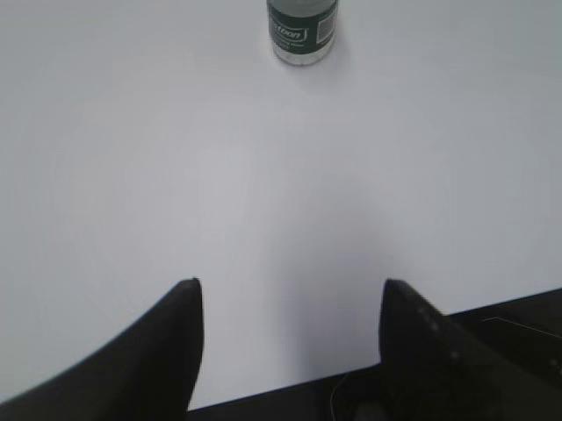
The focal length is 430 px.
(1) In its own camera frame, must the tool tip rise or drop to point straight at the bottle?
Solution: Up
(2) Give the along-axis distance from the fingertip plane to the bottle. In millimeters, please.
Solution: 253 millimetres
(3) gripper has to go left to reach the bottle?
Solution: No
